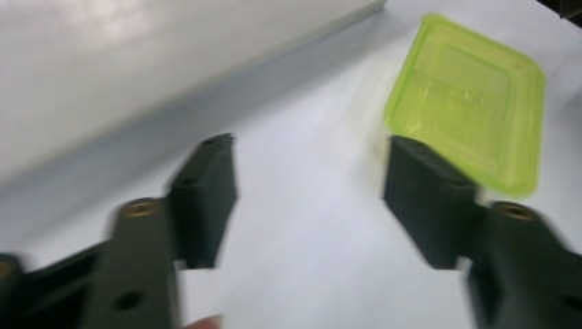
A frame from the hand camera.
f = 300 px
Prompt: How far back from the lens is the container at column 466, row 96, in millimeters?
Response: Approximately 290 millimeters

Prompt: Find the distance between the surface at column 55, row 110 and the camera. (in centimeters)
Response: Approximately 21 centimeters

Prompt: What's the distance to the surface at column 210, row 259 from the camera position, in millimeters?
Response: Approximately 83 millimeters

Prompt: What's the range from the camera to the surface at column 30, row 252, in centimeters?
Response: Approximately 17 centimeters

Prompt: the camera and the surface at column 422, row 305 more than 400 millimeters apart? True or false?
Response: False

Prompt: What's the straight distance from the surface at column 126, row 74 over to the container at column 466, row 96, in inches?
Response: Approximately 12 inches

